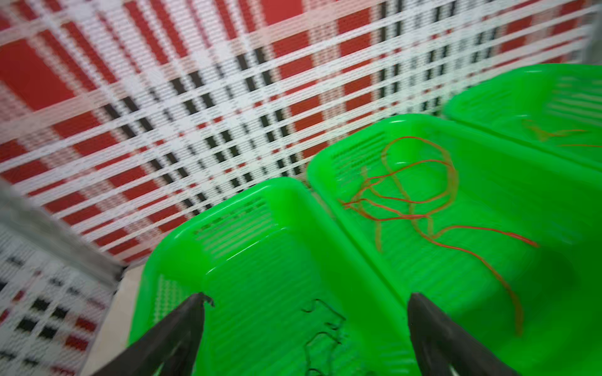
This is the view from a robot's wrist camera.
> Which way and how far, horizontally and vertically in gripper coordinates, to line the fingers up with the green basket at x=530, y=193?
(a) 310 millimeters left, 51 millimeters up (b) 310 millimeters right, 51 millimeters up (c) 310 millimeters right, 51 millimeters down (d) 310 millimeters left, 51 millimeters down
c
